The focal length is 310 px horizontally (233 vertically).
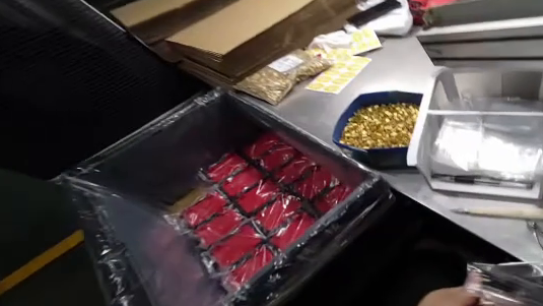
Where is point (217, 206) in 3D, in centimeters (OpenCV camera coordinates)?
(-10.3, 15.1, 80.9)

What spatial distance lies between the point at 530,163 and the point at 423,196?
18.1 cm

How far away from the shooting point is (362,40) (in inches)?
31.72

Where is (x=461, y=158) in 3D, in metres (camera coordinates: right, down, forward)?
(0.269, 0.014, 0.414)

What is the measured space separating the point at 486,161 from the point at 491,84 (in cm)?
19.4

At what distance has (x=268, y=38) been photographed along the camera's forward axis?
862mm

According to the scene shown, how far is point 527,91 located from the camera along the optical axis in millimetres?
418

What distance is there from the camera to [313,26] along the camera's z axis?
2.947 feet

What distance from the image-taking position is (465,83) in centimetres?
47.3

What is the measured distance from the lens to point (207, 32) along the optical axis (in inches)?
38.93

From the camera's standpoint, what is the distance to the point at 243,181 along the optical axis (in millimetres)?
823

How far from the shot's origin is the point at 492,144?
0.402m

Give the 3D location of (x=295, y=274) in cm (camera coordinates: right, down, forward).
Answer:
(3.2, 20.4, 44.2)

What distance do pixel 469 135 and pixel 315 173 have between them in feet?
1.205

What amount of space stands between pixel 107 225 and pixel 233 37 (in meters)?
0.587

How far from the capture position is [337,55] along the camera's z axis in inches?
32.77
